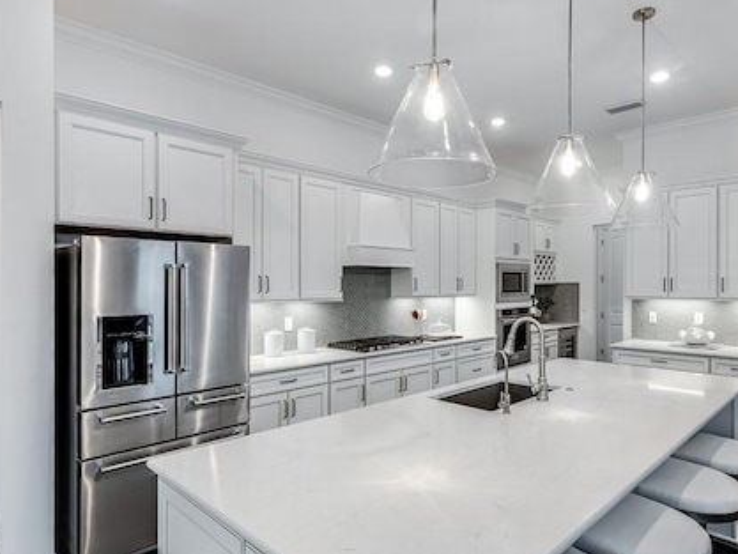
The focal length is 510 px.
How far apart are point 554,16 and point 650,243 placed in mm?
2696

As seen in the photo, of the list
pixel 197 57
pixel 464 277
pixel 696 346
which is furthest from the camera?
pixel 464 277

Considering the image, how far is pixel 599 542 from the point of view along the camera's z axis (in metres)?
1.53

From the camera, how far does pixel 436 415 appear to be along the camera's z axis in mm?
2206

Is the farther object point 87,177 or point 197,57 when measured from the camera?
point 197,57

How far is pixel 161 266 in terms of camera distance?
9.46 ft

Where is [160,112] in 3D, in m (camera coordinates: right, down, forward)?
(-1.42, -1.13, 3.75)

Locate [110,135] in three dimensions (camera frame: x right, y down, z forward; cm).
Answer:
(-143, -78, 305)

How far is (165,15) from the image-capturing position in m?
3.23

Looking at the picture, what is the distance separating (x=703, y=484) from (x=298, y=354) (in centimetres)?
301

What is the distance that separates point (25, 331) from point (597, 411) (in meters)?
2.73

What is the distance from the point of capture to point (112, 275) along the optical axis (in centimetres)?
273

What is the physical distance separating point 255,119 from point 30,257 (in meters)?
2.12

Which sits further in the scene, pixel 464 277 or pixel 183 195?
pixel 464 277

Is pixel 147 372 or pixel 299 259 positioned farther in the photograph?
pixel 299 259

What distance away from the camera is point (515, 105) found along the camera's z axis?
4.49 metres

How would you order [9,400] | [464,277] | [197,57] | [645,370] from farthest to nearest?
[464,277], [197,57], [645,370], [9,400]

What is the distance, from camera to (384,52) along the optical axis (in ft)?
11.8

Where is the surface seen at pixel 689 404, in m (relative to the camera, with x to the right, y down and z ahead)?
(1.52, 0.60, 2.25)

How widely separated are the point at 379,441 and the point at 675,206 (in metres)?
4.24

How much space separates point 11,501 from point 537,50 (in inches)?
157

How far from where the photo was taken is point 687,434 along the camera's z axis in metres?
1.84

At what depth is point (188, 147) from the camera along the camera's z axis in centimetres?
334
